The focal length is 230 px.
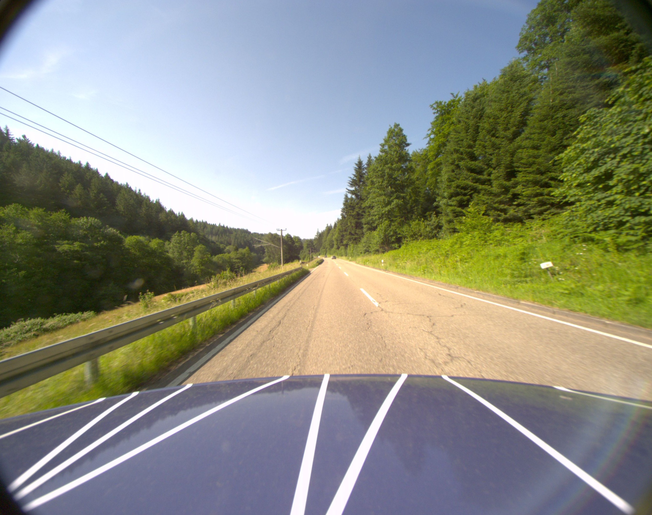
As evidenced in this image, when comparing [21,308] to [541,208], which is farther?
[21,308]

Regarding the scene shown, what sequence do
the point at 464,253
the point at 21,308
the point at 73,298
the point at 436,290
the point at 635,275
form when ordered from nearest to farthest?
the point at 635,275 → the point at 436,290 → the point at 464,253 → the point at 21,308 → the point at 73,298

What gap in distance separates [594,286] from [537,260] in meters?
2.44

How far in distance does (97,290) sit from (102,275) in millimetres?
3965

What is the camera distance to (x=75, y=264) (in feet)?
165

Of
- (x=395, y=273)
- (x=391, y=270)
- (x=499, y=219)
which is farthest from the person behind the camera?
(x=499, y=219)

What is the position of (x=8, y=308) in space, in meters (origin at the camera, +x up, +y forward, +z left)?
(-7.70, 36.04, 50.17)

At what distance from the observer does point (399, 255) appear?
24.1 metres

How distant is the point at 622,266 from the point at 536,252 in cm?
294

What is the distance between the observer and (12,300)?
128 ft

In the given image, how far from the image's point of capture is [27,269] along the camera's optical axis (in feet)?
131

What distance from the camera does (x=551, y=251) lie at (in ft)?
29.2

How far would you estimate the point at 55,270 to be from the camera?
43604 mm

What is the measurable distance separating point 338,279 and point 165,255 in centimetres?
7817

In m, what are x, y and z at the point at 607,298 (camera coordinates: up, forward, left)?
(-0.92, 5.53, -6.77)

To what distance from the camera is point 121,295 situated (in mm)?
55870

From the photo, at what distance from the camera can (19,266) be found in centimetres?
3928

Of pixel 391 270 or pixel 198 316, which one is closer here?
pixel 198 316

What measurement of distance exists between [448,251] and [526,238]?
4332mm

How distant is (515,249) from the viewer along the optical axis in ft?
31.8

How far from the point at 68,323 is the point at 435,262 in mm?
45625

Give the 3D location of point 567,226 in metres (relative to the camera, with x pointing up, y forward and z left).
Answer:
(1.25, 8.42, -8.84)

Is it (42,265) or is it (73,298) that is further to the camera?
(73,298)
